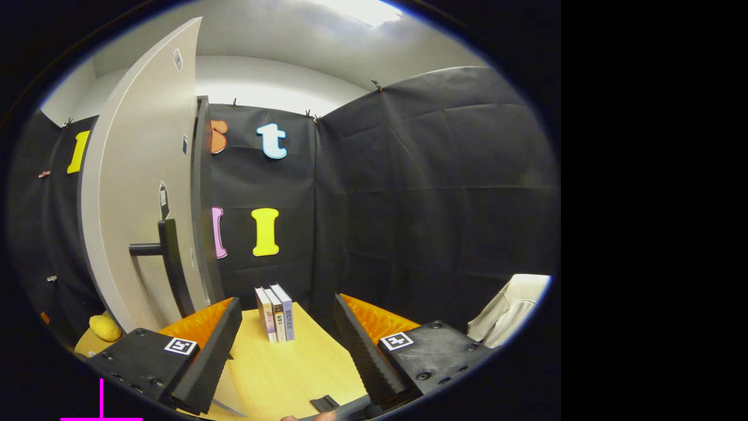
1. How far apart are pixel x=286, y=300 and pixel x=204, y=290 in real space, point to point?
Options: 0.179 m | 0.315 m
0.315 m
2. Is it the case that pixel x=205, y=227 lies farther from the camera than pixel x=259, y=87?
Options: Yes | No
No
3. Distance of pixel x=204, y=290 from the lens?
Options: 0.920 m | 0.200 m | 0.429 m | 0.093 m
0.429 m
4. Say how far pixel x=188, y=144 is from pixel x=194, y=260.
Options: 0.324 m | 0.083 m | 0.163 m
0.324 m
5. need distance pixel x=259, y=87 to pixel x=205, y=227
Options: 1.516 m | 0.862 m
1.516 m
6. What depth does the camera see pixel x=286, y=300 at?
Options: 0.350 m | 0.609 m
0.609 m
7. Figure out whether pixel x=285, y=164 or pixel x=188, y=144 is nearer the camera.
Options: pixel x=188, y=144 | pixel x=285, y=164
pixel x=188, y=144
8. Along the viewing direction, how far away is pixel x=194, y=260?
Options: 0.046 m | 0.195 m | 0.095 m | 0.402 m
0.402 m
